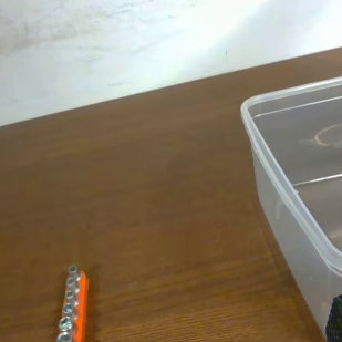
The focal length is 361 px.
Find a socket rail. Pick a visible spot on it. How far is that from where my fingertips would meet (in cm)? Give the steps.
Where the fingertips would meet: pixel (157, 316), depth ≈ 9.5 cm
Socket rail: pixel (71, 328), depth ≈ 26.8 cm
Forward = object depth − fingertip depth = 26.8 − 9.5 = 17.3 cm
Right of the fingertips ≈ -6.6 cm
Down from the fingertips ≈ 7.0 cm
Straight-line distance = √(forward² + right² + down²) = √(17.3² + (-6.6)² + 7.0²) = 19.8 cm
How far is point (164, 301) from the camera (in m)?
0.285
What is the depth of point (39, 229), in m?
0.387
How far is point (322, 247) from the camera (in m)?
0.178
